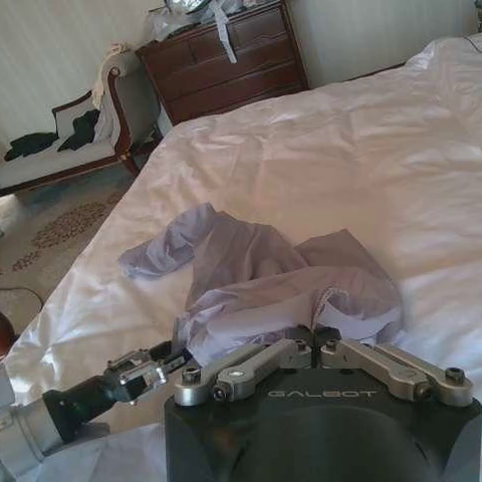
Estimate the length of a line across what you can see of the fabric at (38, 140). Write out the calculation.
Actual size ≈ 48.9 cm
Edge pixels: (7, 151), (56, 135)
Size in pixels = √((56 - 7)² + (151 - 135)²) = 52 px
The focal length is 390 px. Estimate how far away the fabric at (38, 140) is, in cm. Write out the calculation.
Depth = focal length × actual size / size in pixels = 390 × 48.9 / 52 = 366.8 cm
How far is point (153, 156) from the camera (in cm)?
154.4
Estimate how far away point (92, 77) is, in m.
3.50
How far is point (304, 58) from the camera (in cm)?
337.5
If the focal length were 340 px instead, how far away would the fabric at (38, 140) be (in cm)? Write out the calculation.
Depth = focal length × actual size / size in pixels = 340 × 48.9 / 52 = 319.7 cm
